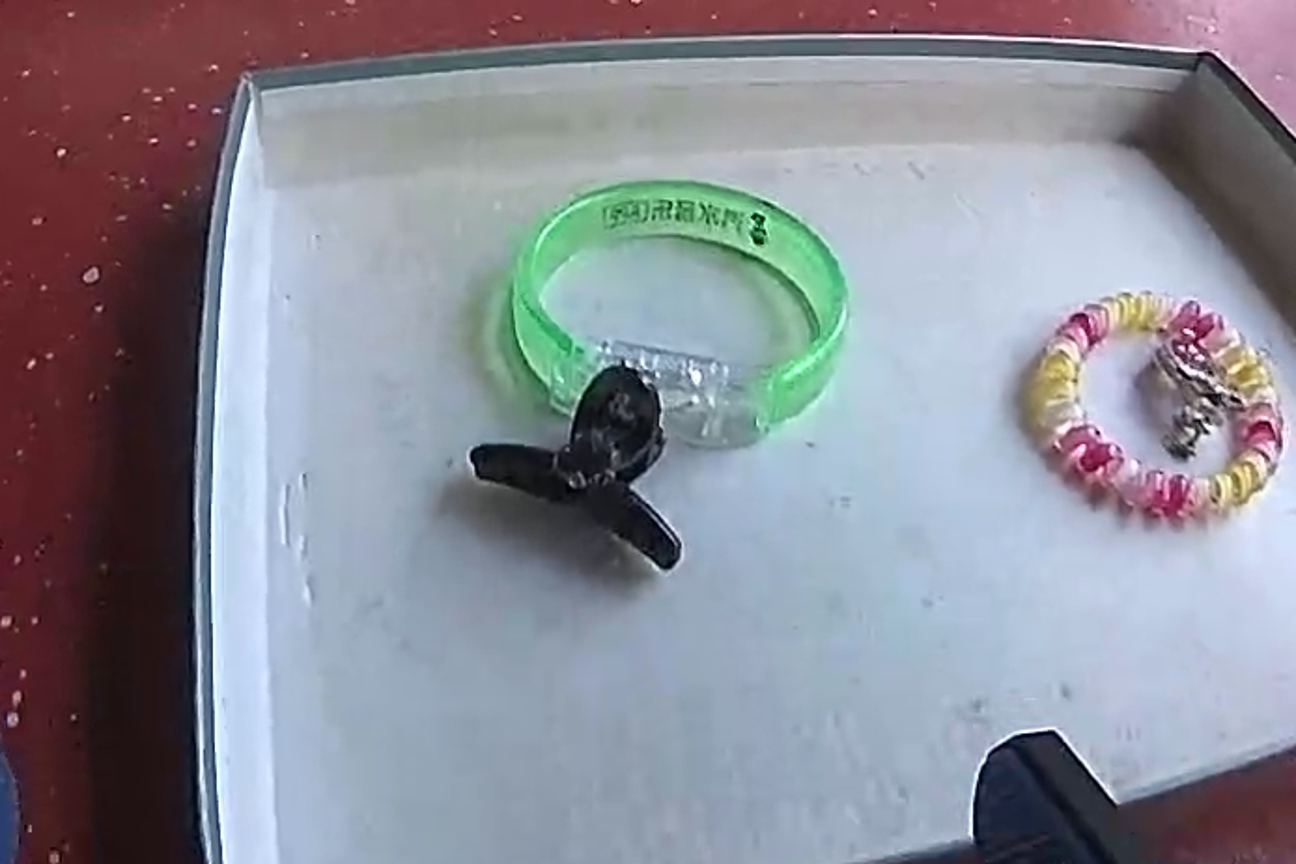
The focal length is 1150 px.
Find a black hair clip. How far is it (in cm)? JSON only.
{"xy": [620, 422], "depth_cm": 21.8}
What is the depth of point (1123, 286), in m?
0.270
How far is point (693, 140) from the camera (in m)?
0.301
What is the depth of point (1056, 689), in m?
0.194
